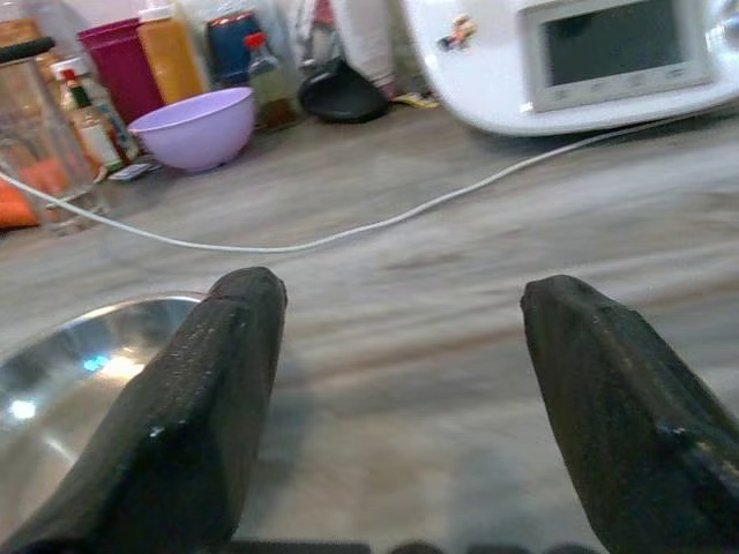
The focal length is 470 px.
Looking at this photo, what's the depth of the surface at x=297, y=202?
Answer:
39.3 centimeters
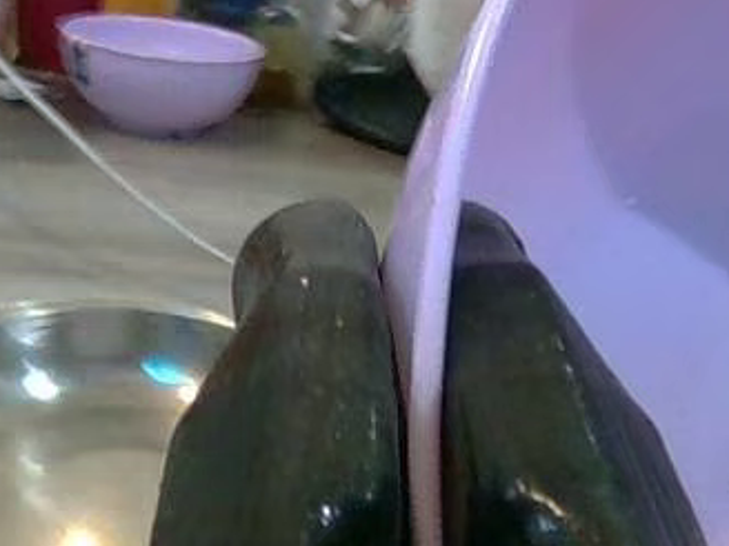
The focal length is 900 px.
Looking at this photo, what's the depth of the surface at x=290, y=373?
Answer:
6.3 centimeters
